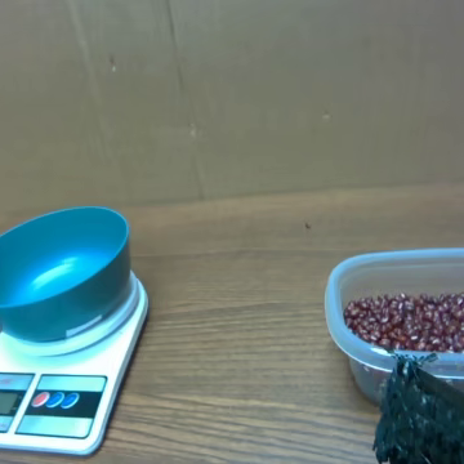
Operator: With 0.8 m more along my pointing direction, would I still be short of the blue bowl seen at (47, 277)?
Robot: no
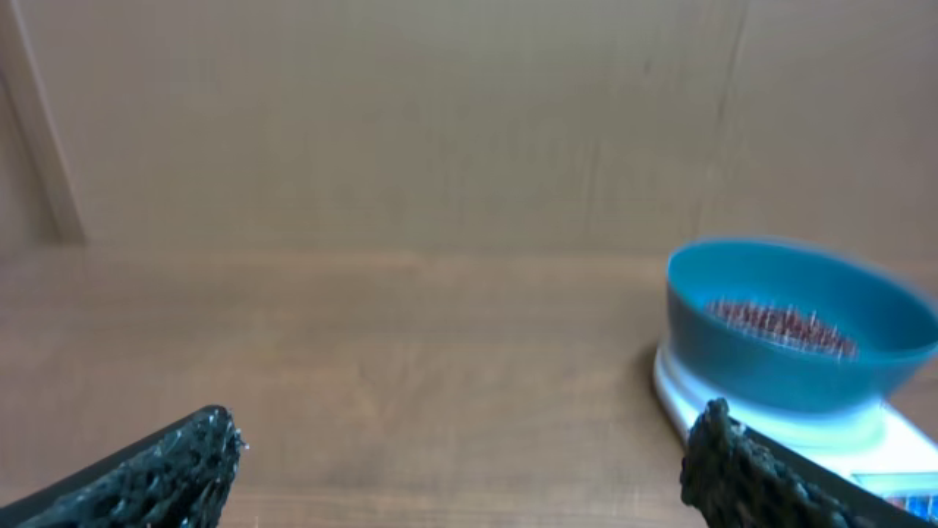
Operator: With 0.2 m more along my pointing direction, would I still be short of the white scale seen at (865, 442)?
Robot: no
